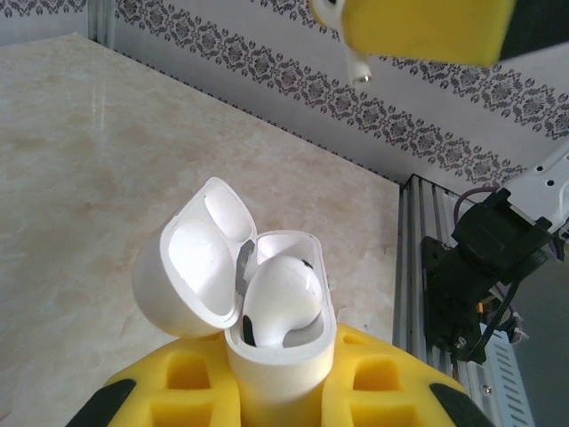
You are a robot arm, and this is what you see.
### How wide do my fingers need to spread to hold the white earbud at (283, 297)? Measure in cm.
About 1.5 centimetres, judging by the image.

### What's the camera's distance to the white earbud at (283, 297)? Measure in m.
Around 0.065 metres.

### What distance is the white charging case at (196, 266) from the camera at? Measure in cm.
About 6.7 centimetres.

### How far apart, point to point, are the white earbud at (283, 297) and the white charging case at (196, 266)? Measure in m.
It comes to 0.017 metres.

